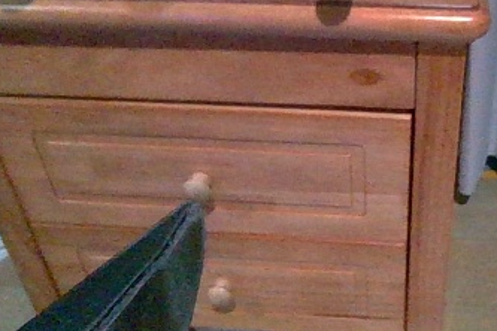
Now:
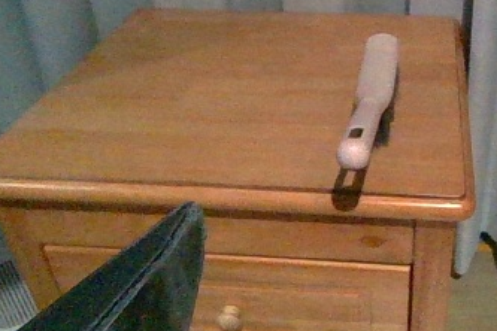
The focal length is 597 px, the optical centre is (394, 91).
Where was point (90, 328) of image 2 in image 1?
on the gripper
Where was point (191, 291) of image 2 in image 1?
on the gripper
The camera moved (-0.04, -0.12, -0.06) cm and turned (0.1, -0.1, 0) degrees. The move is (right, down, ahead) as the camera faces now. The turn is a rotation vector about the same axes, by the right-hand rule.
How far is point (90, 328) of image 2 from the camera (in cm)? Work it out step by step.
Same point in image 1: it moves with the camera, so can't triangulate
Depth by eye ~ 7.0 cm
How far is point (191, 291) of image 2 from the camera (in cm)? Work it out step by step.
Same point in image 1: it moves with the camera, so can't triangulate
Depth by eye ~ 9.5 cm
